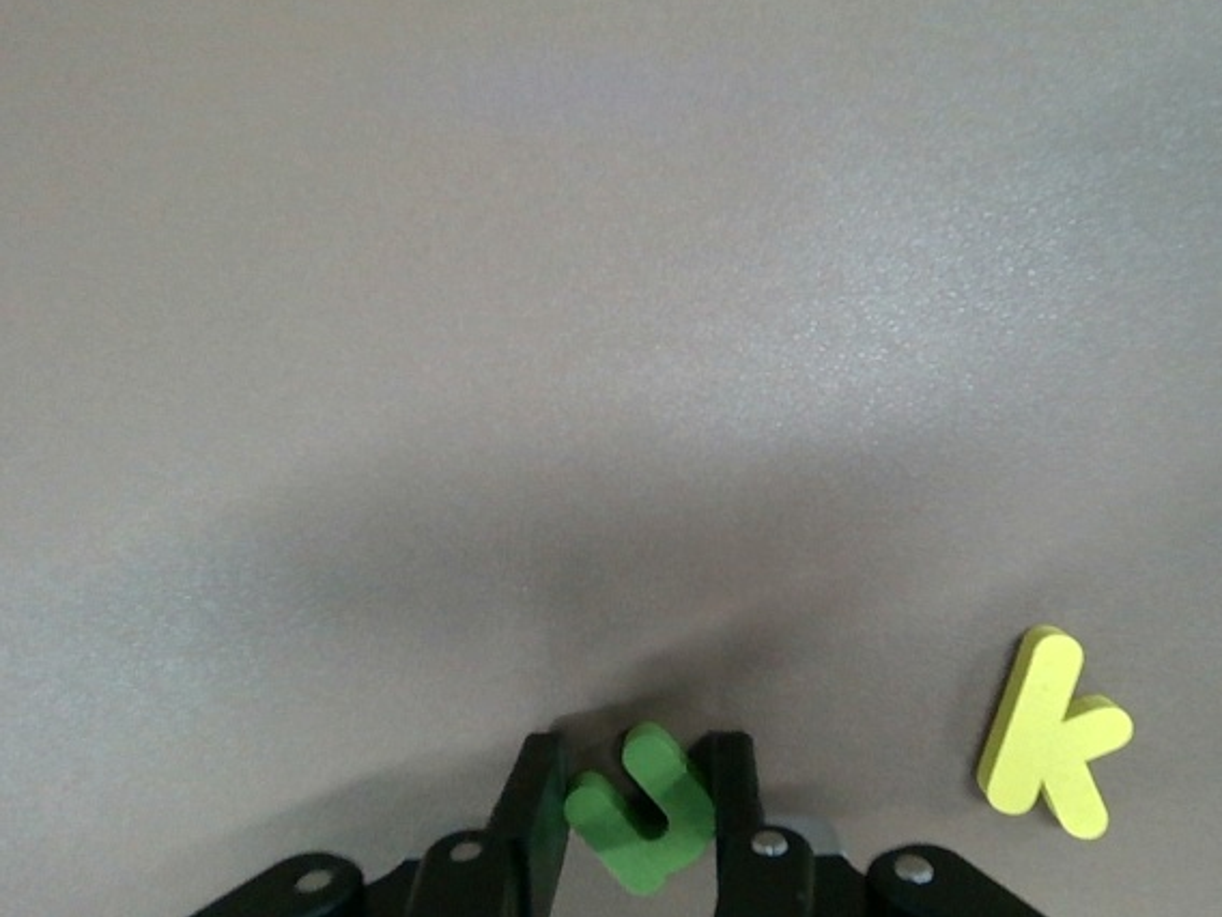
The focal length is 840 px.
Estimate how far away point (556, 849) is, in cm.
14.8
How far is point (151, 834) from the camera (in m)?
0.164
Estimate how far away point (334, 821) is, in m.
0.162
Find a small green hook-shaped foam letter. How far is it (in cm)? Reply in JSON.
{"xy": [637, 857], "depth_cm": 15.1}
